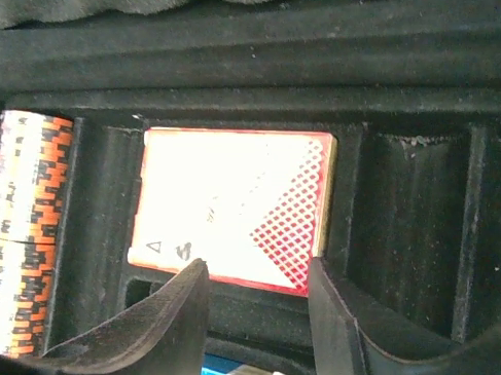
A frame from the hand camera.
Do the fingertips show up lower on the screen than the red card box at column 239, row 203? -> Yes.
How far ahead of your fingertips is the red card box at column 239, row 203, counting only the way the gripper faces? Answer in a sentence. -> The red card box at column 239, row 203 lies ahead of the gripper tips, along the gripper axis, by 4.1 cm.
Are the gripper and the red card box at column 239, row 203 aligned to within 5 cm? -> yes
